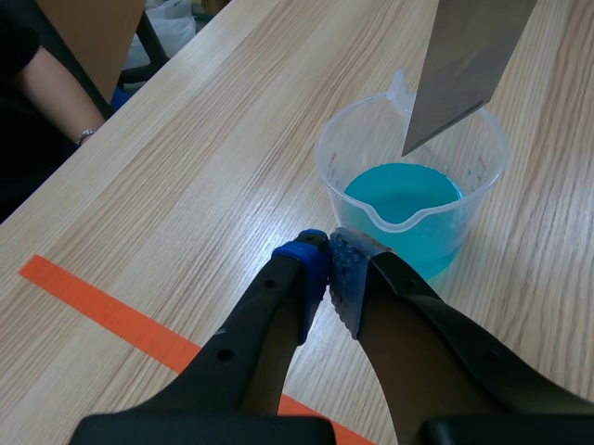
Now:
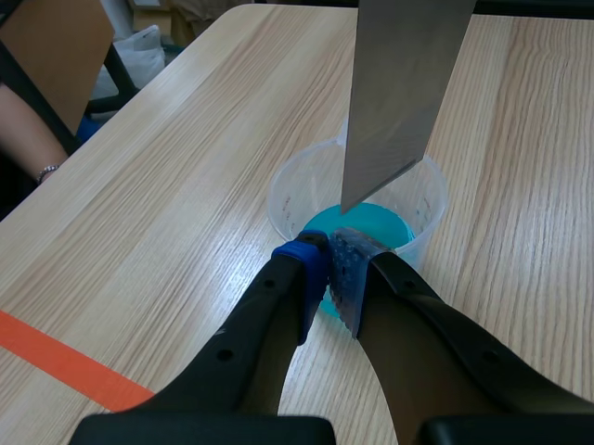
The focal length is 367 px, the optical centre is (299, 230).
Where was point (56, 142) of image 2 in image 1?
[93, 106]
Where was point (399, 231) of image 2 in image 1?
[446, 192]
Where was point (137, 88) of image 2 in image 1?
[168, 57]
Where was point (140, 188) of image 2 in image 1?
[179, 148]
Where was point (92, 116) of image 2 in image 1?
[124, 86]
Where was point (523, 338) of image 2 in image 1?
[576, 308]
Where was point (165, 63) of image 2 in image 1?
[196, 31]
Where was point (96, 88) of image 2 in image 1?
[129, 58]
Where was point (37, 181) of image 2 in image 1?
[77, 144]
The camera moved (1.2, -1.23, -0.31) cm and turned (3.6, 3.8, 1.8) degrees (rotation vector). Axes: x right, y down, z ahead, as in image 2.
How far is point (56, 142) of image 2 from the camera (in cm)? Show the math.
Match in image 1: (93, 106)
Lens distortion: small
With the camera's turn undone = (93, 106) rotated by (-3.6, -3.8, -1.8) degrees = (60, 134)
Disparity in y = 134 − 142 = -8 px, too small to triangulate
Estimated depth ≈ 58.9 cm
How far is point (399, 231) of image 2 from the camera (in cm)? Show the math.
Match in image 1: (446, 192)
Lens distortion: small
With the camera's turn undone = (446, 192) rotated by (-3.6, -3.8, -1.8) degrees = (417, 212)
Disparity in y = 212 − 231 = -19 px
Pixels from centre = 212 − 230 = -18 px
Depth = (focal length × move down − pixels from centre × move ahead) ÷ disparity = (367 × (-1.23) − (-18) × (-0.31)) ÷ (-19) = (-451.41 − 5.58) ÷ (-19) = -456.99 ÷ (-19) = 24.1 cm
